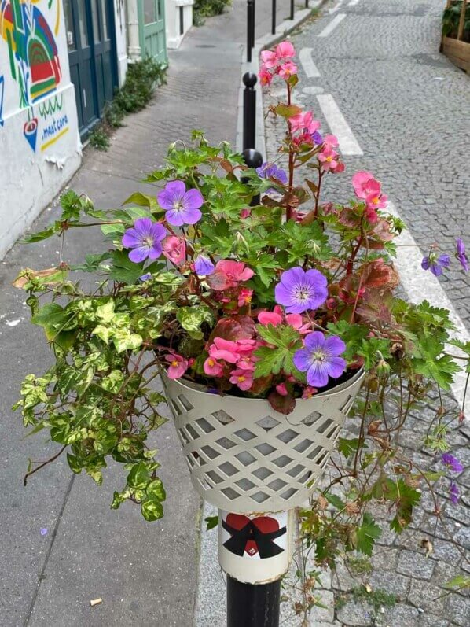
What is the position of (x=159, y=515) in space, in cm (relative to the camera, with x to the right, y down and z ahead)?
(-13, 35, 106)

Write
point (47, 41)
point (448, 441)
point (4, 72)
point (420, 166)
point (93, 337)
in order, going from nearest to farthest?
point (93, 337) → point (448, 441) → point (4, 72) → point (47, 41) → point (420, 166)

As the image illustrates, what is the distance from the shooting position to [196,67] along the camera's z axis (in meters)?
11.3

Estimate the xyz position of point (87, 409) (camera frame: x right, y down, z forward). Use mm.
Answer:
(-247, 161, 1029)

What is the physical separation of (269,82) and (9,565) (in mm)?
1926

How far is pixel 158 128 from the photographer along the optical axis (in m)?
7.78

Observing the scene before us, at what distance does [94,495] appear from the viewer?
2596mm

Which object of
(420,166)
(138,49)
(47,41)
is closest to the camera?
(47,41)

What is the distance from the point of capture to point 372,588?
2117 mm

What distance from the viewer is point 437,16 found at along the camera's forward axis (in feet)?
53.6

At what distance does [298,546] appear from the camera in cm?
224

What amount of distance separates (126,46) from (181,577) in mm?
8435

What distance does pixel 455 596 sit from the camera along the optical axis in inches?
82.4

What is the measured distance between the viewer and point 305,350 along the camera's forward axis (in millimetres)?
849

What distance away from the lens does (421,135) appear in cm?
750

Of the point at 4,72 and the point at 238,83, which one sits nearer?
the point at 4,72

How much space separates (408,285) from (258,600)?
309 centimetres

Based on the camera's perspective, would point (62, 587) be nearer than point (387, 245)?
No

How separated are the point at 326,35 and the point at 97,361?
1507 centimetres

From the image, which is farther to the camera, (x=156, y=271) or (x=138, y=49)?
(x=138, y=49)

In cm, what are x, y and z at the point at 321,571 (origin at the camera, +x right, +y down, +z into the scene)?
(31, 91, 216)

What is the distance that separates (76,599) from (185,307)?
1.65m

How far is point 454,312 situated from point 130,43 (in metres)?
7.30
